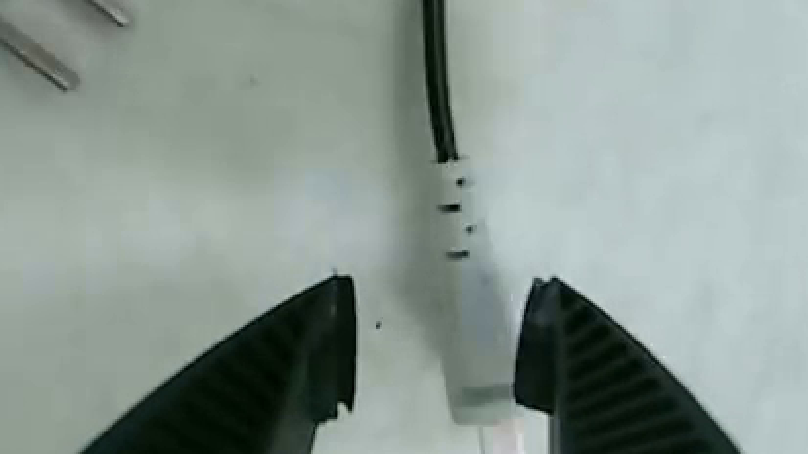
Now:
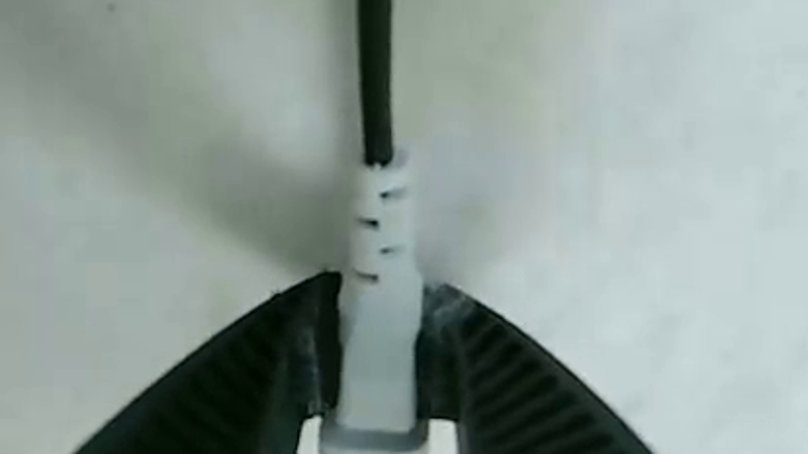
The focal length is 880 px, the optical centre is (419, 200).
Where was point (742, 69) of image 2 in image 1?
[727, 63]
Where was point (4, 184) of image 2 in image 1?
[157, 245]
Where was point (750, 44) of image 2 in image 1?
[729, 43]
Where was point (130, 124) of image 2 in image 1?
[265, 174]
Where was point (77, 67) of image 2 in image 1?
[225, 131]
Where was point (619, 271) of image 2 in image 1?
[662, 247]
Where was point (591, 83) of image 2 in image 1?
[620, 89]
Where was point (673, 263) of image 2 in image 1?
[703, 233]
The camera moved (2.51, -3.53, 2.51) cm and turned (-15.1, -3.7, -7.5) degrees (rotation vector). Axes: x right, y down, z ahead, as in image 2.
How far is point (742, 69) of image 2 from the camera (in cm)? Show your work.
In image 1: (727, 63)
Lens distortion: small
Corrected for the turn = (727, 63) rotated by (15.1, 3.7, 7.5) degrees = (852, -146)
Parallax in y = -146 − 69 = -215 px
Pixels from centre = -146 − 200 = -346 px
Depth = (focal length × move down − pixels from centre × move ahead) / parallax = (880 × (-3.53) − (-346) × 2.51) / (-215) = (-3106.4 − (-868.46)) / (-215) = -2237.94 / (-215) = 10.4 cm
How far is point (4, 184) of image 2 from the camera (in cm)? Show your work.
In image 1: (157, 245)
Lens distortion: small
Corrected for the turn = (157, 245) rotated by (15.1, 3.7, 7.5) degrees = (224, -20)
Parallax in x = 224 − 4 = 220 px
Pixels from centre = 224 − 419 = -195 px
Depth = (focal length × move right − pixels from centre × move ahead) / parallax = (880 × 2.51 − (-195) × 2.51) / 220 = (2208.8 − (-489.45)) / 220 = 2698.25 / 220 = 12.3 cm
